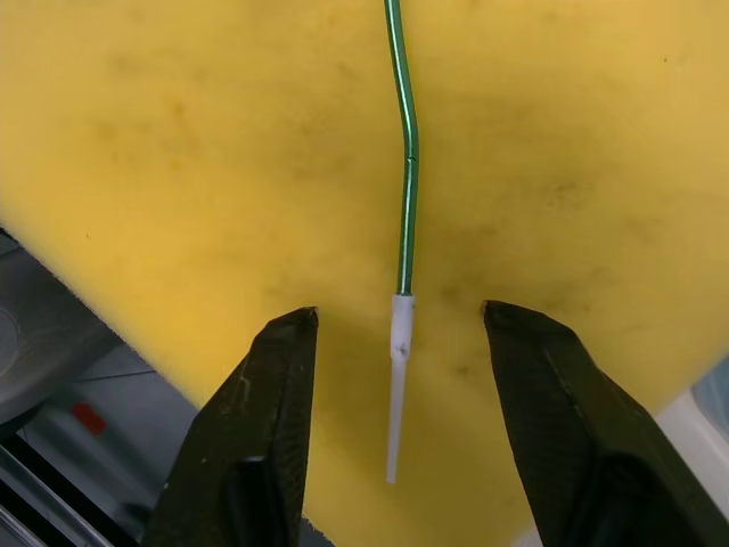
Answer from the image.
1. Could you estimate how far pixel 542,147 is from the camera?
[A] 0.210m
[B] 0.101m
[B] 0.101m
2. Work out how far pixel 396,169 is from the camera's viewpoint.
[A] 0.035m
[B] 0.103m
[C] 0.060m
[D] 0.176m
[B] 0.103m
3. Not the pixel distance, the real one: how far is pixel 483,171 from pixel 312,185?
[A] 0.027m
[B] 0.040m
[B] 0.040m
